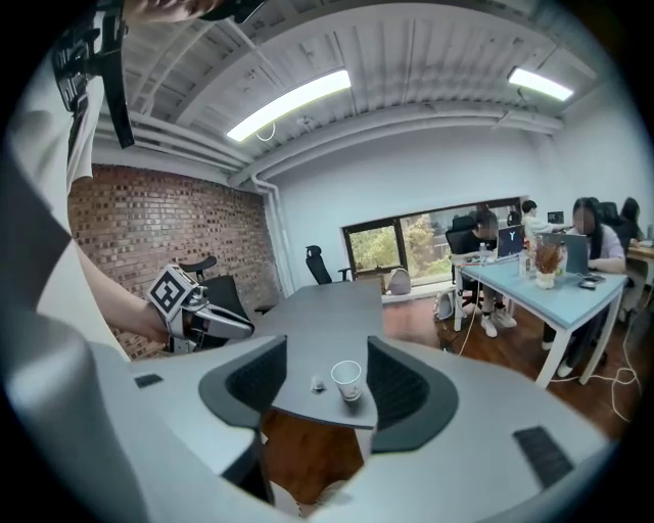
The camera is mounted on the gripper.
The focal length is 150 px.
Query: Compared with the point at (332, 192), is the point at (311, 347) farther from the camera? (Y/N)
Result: N
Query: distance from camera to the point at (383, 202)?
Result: That's 217 centimetres.
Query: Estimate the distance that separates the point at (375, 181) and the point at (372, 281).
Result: The distance is about 166 centimetres.
